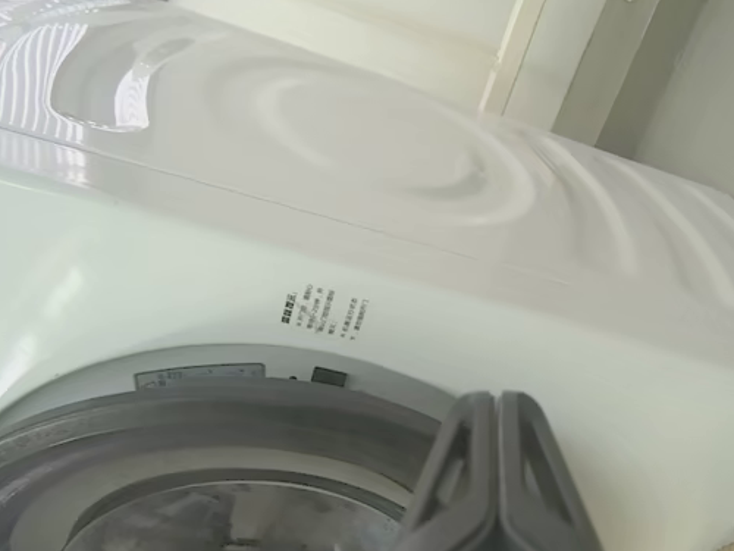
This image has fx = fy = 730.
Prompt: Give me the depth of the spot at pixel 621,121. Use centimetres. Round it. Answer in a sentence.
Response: The estimated depth of the spot at pixel 621,121 from the camera is 105 centimetres.

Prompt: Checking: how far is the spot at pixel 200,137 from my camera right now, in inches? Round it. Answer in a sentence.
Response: Measured from the camera, the spot at pixel 200,137 is 18 inches away.

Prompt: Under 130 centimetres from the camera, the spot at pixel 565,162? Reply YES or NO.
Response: YES

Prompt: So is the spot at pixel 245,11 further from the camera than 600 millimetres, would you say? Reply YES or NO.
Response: YES

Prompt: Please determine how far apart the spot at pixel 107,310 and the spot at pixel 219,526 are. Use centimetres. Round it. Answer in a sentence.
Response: The actual distance between the spot at pixel 107,310 and the spot at pixel 219,526 is close to 20 centimetres.

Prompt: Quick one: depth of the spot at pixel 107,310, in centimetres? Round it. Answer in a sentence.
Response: In camera coordinates, the spot at pixel 107,310 has a depth of 41 centimetres.

